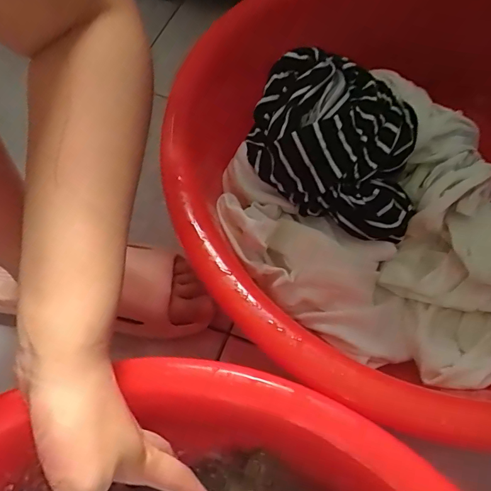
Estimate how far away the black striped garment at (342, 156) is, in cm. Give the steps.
Opposite edges: (244, 142), (414, 210)
Real size ≈ 18.2 cm
Size in pixels = √((414 - 244)² + (210 - 142)²) = 183 px
Focal length ≈ 420 px
Depth = focal length · real size / size in pixels = 420 · 18.2 / 183 = 41.8 cm
